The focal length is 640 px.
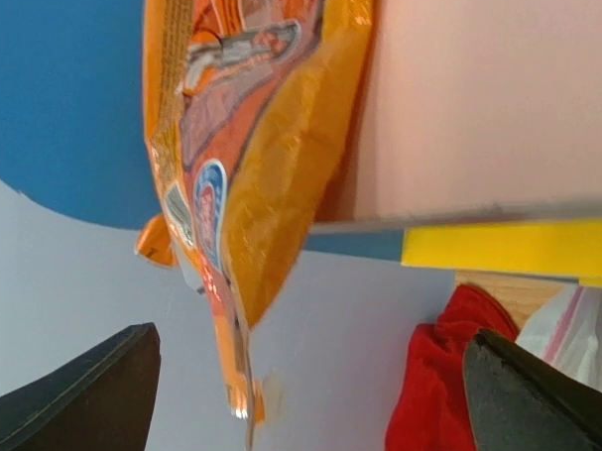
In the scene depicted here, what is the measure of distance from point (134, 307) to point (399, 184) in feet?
2.207

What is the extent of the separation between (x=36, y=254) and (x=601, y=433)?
71.2 cm

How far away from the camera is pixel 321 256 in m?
0.823

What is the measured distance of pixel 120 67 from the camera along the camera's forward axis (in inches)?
12.75

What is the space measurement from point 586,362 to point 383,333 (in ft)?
1.254

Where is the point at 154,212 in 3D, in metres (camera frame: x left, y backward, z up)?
(0.075, -0.328, 0.006)

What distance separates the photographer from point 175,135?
19.5cm

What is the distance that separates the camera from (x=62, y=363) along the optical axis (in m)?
0.721

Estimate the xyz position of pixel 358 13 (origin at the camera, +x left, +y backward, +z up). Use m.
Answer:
(-0.012, -0.133, 0.043)

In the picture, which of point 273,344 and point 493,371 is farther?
point 273,344

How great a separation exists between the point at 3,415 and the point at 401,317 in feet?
2.615

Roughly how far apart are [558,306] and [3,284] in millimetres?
567

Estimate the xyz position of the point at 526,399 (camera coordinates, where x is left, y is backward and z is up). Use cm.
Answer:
(-3.6, -10.1, -2.8)

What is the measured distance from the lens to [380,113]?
0.127 metres

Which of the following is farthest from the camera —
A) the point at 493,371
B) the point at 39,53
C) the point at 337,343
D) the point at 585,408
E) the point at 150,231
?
the point at 337,343

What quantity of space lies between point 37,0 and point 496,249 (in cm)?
25.1

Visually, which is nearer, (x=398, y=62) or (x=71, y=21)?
(x=398, y=62)

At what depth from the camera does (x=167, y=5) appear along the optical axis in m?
0.219

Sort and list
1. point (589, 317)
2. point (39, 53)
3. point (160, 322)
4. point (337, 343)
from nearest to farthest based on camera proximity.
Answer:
1. point (39, 53)
2. point (589, 317)
3. point (160, 322)
4. point (337, 343)

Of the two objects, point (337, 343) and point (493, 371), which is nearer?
point (493, 371)

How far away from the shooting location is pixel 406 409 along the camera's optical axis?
2.619ft

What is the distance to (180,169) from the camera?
0.613 ft

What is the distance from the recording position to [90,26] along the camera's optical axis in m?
0.322
